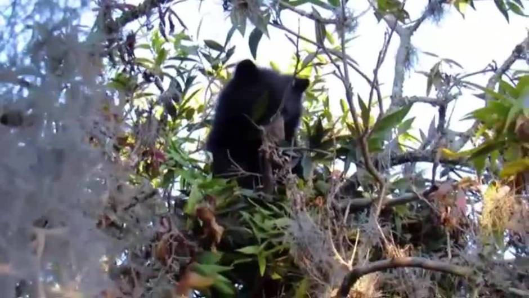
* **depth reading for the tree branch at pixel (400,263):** 3.51 metres
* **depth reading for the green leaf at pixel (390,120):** 4.11 metres
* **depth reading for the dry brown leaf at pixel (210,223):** 4.02 metres
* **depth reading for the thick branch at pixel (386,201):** 4.02 metres
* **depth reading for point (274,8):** 4.17 metres
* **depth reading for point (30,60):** 2.59 metres
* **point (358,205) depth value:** 4.15 metres
